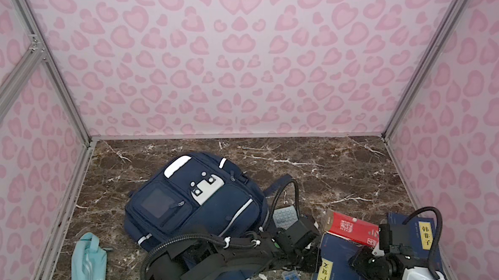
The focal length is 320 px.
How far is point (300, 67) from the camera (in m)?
1.048
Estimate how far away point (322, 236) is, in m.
0.947
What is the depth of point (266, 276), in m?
0.886
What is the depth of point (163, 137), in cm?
124.6
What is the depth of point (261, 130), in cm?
125.2
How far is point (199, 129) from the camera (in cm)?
125.5
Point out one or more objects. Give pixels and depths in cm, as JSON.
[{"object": "aluminium corner frame post", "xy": [41, 44], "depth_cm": 93.2}, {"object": "right aluminium corner post", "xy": [447, 25], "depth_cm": 90.5}]
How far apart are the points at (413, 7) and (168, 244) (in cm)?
94.3
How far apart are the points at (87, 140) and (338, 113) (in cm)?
97.8
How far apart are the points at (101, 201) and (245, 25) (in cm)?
72.3
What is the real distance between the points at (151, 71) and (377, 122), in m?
0.871
